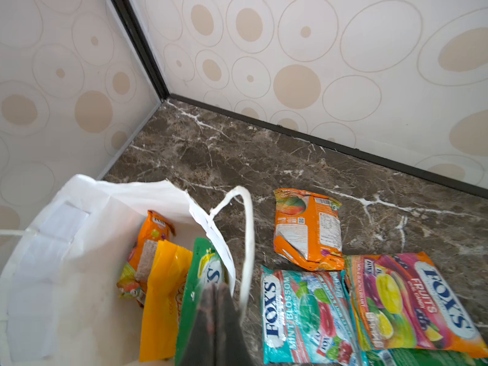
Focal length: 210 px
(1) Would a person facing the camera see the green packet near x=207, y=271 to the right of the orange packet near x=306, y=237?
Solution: yes
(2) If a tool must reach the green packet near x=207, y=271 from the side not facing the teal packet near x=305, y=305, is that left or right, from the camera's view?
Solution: left
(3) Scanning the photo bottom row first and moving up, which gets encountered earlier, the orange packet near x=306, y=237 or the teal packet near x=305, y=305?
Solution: the teal packet
